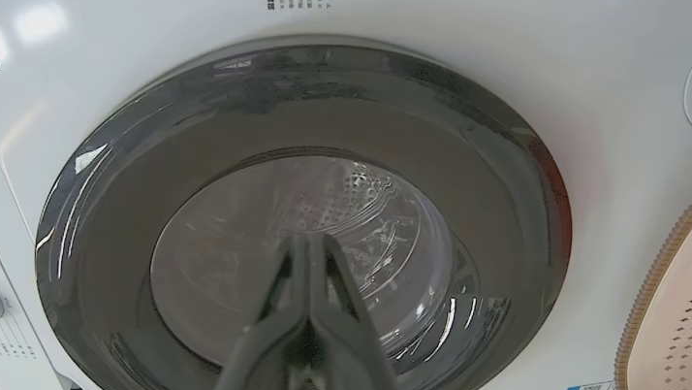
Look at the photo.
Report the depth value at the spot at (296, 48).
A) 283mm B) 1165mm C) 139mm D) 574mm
A
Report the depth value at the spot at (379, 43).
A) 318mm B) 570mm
A
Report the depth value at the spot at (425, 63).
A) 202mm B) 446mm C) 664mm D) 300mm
D
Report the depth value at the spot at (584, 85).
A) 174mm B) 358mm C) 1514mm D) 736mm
B
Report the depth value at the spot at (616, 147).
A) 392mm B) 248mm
A
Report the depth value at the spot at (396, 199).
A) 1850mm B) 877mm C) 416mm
C
